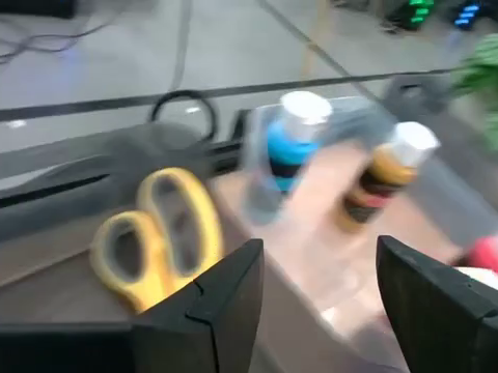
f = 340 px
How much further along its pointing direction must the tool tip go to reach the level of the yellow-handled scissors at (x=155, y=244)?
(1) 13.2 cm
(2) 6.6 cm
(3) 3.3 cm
(2) 6.6 cm
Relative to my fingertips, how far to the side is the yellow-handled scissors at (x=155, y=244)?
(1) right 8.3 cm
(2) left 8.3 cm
(2) left 8.3 cm
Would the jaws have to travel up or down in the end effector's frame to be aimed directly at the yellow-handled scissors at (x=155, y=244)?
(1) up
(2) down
(2) down
